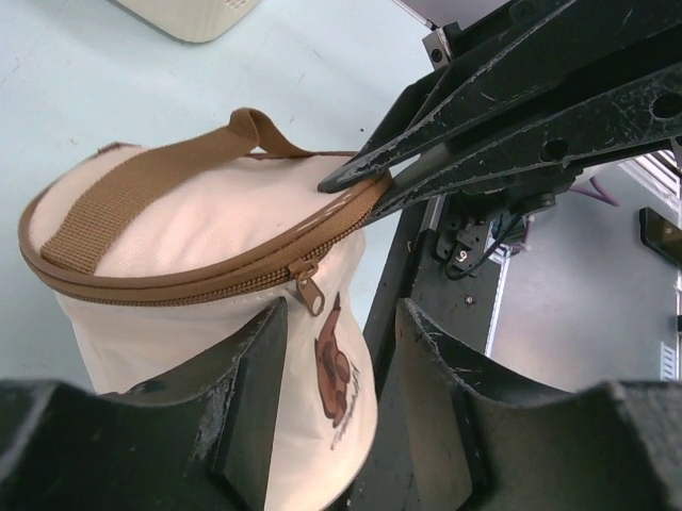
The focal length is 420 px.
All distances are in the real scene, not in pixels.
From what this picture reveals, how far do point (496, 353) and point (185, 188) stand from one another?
44.8cm

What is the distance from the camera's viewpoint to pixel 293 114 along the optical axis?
0.468m

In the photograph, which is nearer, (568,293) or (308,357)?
(308,357)

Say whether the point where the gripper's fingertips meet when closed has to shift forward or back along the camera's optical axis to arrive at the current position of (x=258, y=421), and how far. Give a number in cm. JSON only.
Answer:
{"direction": "back", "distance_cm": 4.8}

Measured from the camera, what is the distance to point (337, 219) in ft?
0.471

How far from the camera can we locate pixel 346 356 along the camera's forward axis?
8.85 inches

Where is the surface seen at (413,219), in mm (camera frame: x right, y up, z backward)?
(85, 48, -511)

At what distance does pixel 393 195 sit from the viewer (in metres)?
0.154

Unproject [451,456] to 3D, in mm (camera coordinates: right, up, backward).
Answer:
(19, -35, -73)

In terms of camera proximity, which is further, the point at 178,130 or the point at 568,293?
the point at 568,293

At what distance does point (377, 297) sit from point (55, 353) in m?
0.298

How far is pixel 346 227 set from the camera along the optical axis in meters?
0.146

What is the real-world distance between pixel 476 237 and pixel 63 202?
463mm

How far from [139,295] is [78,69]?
0.359 metres

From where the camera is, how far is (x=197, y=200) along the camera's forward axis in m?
0.156

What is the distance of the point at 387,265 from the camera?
477mm

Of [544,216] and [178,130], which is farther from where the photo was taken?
[544,216]

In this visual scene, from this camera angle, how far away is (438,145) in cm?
15.7

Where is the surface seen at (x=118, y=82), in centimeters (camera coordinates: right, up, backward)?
(-21.5, 16.8, -39.3)

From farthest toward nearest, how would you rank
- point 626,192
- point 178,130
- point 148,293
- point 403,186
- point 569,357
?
1. point 626,192
2. point 569,357
3. point 178,130
4. point 403,186
5. point 148,293

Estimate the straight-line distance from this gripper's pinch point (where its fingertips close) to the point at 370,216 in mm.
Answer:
36

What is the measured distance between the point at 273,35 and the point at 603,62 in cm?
43.3

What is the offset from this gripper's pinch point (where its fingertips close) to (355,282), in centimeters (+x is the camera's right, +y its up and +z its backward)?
(1.3, -0.8, -30.1)

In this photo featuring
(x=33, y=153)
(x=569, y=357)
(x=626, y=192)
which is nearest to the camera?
(x=33, y=153)

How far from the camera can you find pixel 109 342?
16.6 cm

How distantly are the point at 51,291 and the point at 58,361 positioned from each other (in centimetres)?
5.6

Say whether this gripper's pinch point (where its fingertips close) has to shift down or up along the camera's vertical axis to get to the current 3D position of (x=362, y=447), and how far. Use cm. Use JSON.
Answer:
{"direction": "down", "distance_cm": 9.2}
